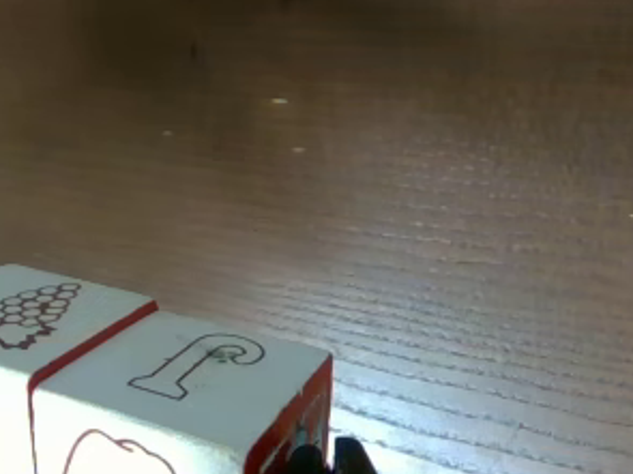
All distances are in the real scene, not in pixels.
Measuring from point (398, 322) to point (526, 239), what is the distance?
5.0 cm

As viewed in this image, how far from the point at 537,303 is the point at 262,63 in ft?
0.397

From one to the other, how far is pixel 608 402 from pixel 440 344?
53mm

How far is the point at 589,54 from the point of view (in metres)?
0.209

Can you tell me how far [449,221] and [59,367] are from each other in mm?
155

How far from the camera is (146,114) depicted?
256 mm

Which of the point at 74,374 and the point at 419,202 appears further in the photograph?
the point at 419,202

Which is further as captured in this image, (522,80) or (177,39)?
(177,39)

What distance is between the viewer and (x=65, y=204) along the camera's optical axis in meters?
0.269

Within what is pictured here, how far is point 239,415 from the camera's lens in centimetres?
8.4

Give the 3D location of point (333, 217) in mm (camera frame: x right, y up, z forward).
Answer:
(6, 6, 237)

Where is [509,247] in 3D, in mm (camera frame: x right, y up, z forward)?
(61, -3, 220)

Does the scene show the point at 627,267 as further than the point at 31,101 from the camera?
No

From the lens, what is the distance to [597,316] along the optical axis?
0.213 m

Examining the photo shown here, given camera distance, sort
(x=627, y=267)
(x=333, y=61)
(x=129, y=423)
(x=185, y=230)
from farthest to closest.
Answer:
1. (x=185, y=230)
2. (x=333, y=61)
3. (x=627, y=267)
4. (x=129, y=423)

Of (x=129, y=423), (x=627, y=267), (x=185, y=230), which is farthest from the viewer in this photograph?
(x=185, y=230)

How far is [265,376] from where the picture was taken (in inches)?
3.68

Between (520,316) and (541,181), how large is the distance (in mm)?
43

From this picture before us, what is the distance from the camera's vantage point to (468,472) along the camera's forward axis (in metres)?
0.228

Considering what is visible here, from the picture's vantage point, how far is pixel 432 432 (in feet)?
0.757

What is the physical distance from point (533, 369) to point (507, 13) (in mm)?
111

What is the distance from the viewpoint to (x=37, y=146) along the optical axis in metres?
0.272

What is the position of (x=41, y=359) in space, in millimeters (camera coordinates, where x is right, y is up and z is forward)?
(-36, -16, 92)
